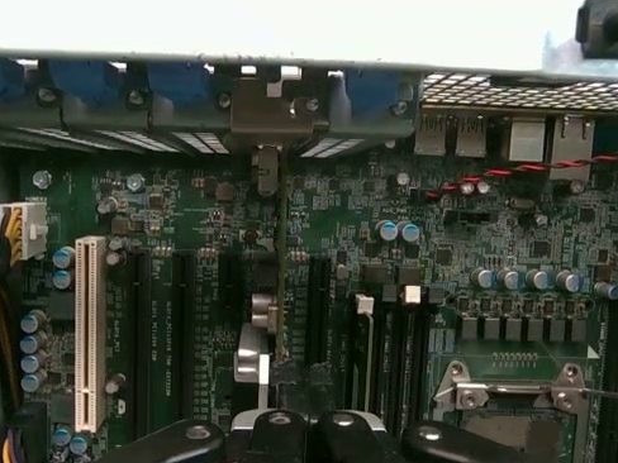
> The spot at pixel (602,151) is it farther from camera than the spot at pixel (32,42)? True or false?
True
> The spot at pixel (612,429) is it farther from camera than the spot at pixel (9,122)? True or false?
True
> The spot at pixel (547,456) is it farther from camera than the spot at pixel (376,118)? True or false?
True
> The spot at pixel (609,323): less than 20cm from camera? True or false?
False
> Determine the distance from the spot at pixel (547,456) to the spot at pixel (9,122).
About 26.7cm
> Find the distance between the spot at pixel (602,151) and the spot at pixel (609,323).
About 8.2cm
